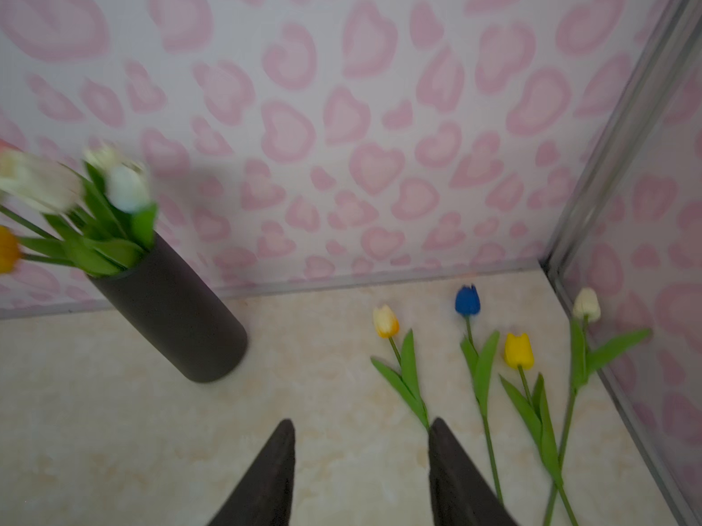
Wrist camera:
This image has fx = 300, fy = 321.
Question: An arrow drawn on the photo from the cream-orange tulip near (386,322) to the yellow tulip near (519,351) points which way horizontally, left or right?
Answer: right

Question: A point further along the ray from the cream-orange tulip near (386,322) past the yellow tulip near (519,351) lies on which side of the yellow tulip near (519,351), left or right?
Answer: right

